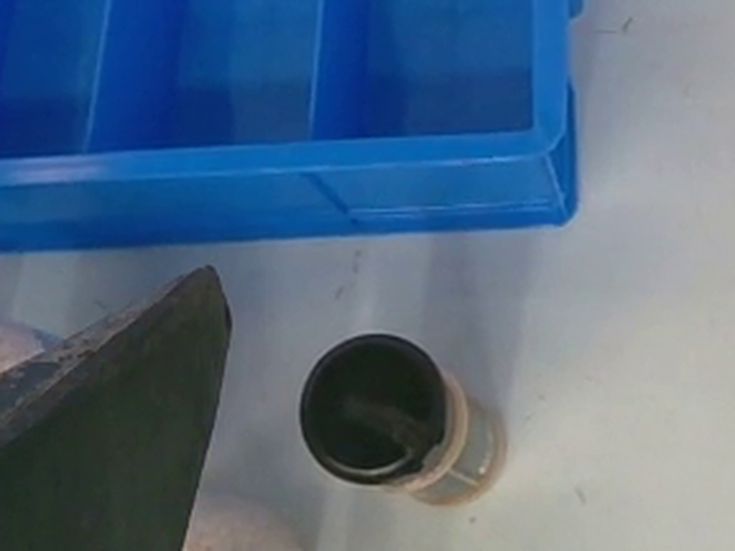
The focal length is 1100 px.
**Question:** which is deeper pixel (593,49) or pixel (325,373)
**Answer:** pixel (593,49)

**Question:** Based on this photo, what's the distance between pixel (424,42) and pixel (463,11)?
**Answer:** 2 centimeters

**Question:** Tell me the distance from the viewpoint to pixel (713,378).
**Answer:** 38 centimeters

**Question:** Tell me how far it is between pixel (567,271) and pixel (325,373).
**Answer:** 13 centimeters

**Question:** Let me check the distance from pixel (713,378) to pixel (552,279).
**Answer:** 7 centimeters

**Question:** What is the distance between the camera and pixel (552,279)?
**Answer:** 41 centimeters

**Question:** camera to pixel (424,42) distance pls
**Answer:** 45 centimeters

